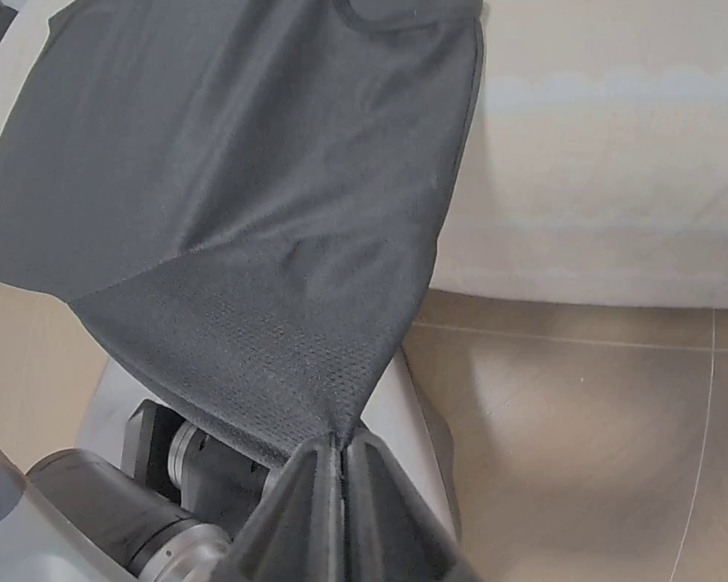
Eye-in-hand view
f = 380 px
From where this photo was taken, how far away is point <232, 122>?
190 millimetres
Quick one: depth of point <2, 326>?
1057 millimetres
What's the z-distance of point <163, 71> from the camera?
244 millimetres
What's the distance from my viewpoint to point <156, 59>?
253 millimetres
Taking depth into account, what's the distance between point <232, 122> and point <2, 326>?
1534 millimetres
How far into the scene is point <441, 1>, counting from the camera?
171 millimetres
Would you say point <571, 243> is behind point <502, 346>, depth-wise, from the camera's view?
no
